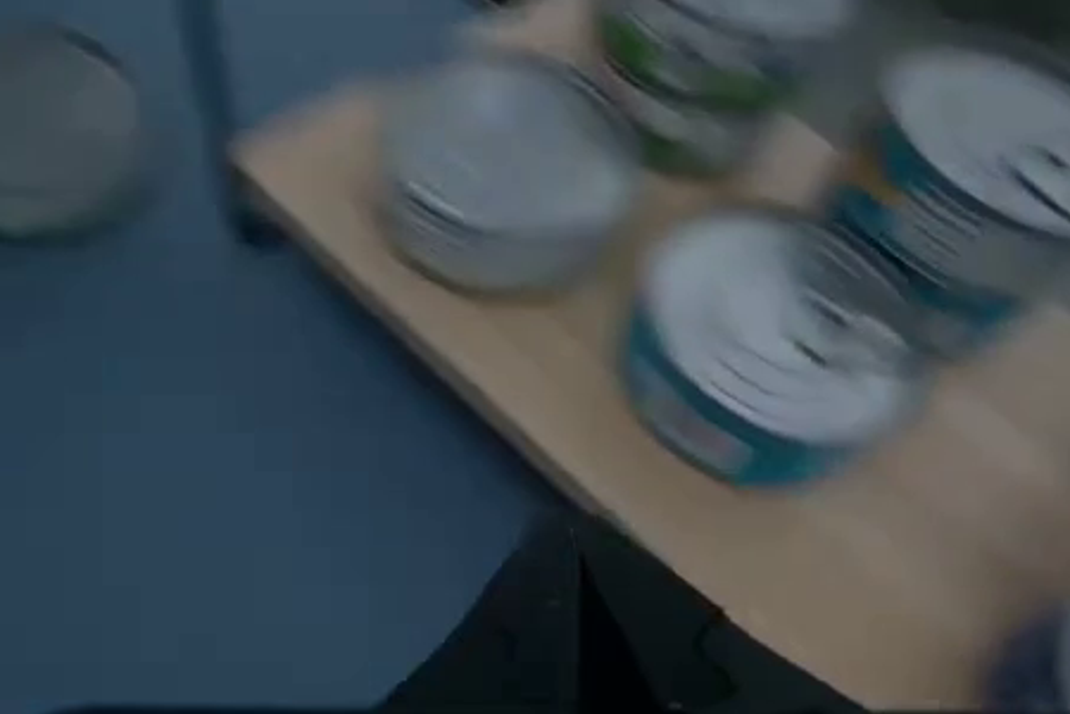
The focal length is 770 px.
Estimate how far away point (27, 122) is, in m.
0.27
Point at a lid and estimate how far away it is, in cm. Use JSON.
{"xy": [507, 141], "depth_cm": 23.4}
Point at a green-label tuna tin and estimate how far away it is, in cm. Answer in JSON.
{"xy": [771, 360], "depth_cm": 20.9}
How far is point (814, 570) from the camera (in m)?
0.22
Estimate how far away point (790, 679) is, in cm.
6.1
